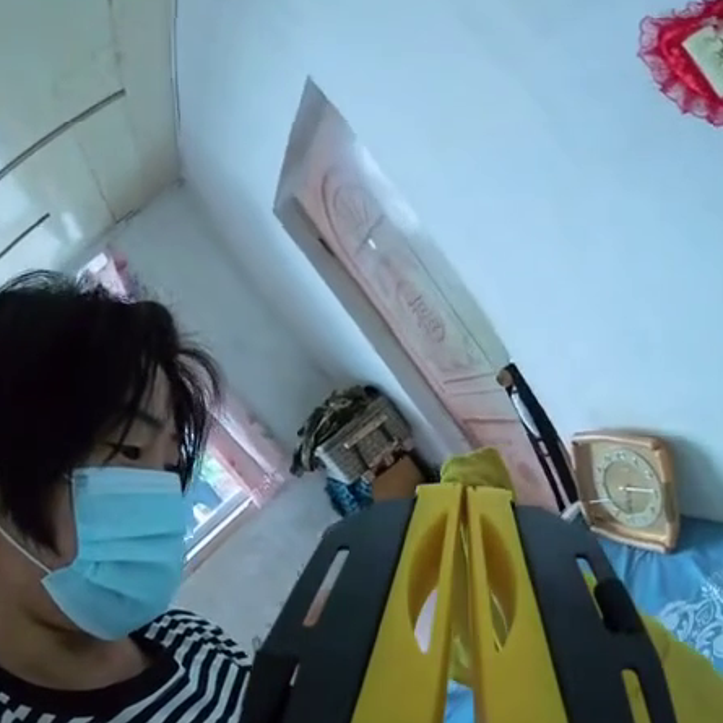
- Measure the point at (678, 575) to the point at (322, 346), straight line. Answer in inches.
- 112in.
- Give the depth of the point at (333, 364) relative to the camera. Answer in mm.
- 3536mm.
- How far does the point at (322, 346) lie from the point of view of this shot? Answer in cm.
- 345cm.
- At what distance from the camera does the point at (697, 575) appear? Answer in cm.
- 89cm.
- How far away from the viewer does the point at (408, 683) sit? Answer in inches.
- 2in.
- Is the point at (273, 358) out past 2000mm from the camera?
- Yes.
